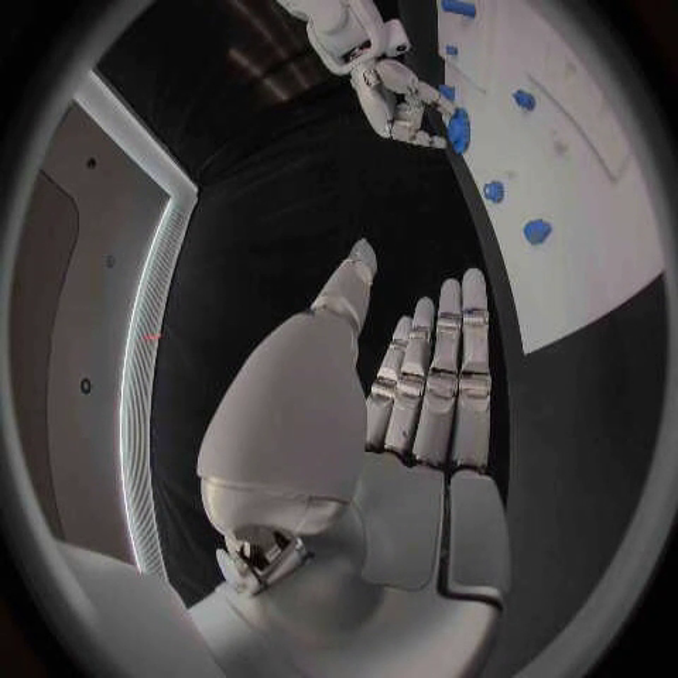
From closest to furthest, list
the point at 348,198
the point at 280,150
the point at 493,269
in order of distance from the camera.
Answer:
the point at 493,269
the point at 348,198
the point at 280,150

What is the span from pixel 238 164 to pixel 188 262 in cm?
74.6

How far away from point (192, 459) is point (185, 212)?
1.507 metres

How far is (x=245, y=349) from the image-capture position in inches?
28.42

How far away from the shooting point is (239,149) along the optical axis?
109.9 centimetres

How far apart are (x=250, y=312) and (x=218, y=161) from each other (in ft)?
4.340

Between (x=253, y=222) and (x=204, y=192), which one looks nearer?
(x=253, y=222)

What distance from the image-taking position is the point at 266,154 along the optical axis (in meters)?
1.067

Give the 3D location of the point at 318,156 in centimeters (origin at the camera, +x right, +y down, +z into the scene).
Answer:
(-12.5, -81.3, 87.7)

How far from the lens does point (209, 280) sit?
35.44 inches

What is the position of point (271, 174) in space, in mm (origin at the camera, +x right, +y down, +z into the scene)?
(-423, -810, 969)

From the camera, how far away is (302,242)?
29.81 inches

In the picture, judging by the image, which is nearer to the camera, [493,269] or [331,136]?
[493,269]

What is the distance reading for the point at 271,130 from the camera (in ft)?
3.385

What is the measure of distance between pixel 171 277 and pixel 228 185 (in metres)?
0.685

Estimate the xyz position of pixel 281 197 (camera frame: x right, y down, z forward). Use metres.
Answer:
(-0.311, -0.600, 0.879)

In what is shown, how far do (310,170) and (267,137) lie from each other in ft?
2.132

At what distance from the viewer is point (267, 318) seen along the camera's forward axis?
72.2cm

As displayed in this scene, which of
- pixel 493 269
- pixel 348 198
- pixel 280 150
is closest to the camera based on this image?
pixel 493 269

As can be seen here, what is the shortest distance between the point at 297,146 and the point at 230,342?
1.040 m

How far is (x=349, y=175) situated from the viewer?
29.97 inches

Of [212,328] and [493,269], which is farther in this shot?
[212,328]

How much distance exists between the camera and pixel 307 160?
897 mm
